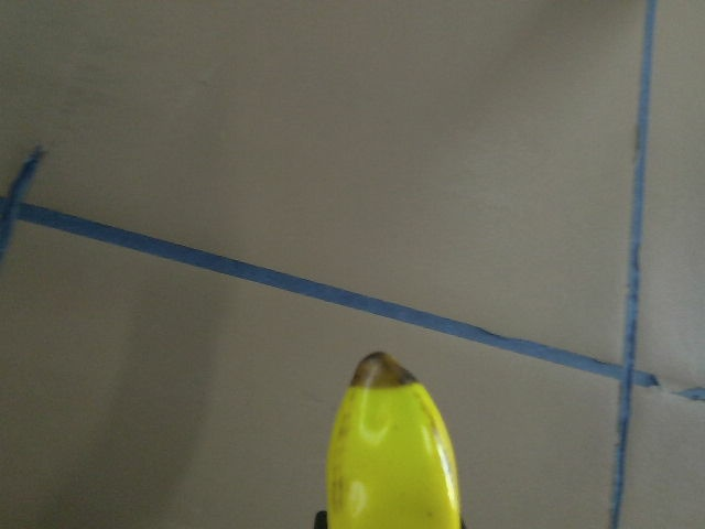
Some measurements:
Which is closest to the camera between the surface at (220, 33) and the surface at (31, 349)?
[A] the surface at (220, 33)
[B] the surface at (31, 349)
B

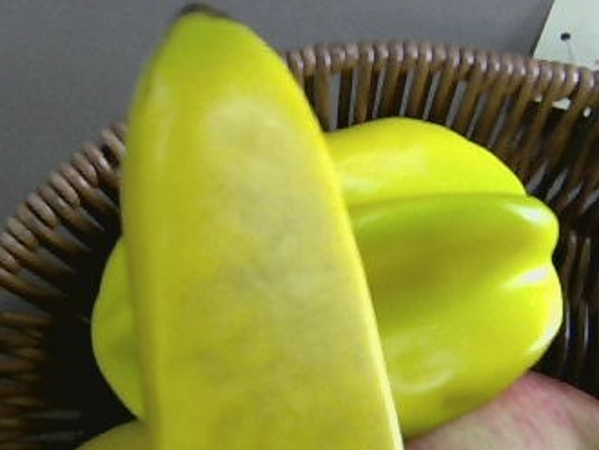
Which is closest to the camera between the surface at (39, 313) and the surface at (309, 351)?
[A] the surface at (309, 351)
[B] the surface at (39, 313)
A

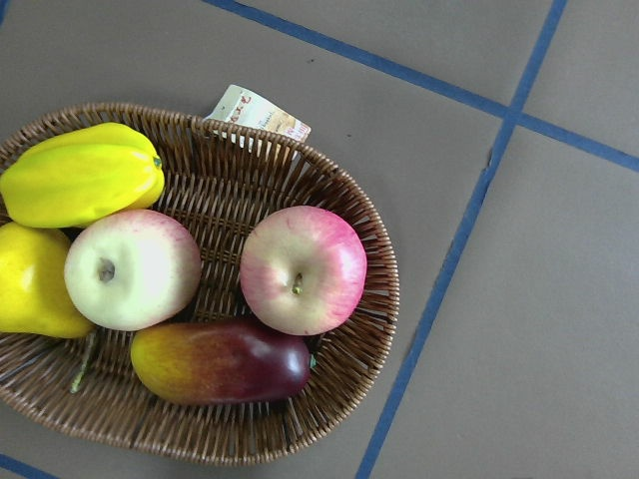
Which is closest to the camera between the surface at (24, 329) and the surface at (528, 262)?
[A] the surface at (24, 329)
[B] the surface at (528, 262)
A

